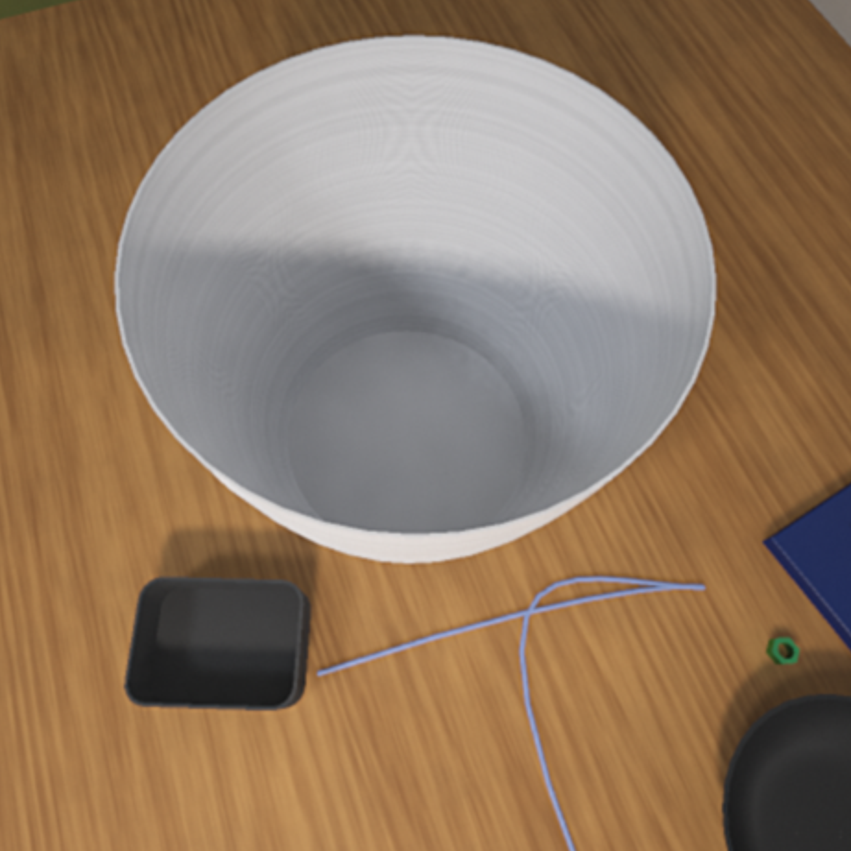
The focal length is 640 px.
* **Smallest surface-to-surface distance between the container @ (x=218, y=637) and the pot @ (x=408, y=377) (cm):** 3.6
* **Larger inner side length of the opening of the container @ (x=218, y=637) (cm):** 10.1
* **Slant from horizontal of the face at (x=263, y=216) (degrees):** 83
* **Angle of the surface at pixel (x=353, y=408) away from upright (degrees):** 90
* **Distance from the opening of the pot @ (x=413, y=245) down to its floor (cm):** 22.3
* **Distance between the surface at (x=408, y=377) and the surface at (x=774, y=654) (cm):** 31.4
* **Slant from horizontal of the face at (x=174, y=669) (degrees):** 0
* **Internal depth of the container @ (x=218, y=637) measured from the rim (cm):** 3.8
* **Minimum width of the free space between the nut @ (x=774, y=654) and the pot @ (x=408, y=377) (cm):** 18.5
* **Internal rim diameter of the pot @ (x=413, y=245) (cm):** 25.3
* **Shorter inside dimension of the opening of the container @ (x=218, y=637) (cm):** 7.3
